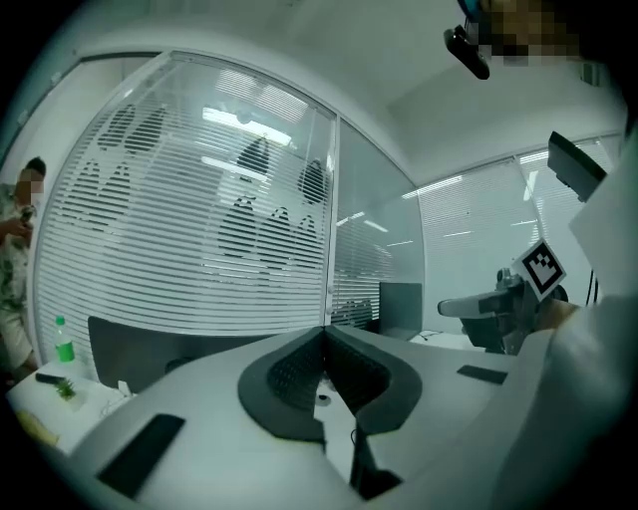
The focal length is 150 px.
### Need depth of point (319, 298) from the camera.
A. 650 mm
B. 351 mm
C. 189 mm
A

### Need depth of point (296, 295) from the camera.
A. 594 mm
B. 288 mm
A

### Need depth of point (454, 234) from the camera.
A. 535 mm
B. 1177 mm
B

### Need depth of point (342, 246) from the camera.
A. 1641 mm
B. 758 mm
B

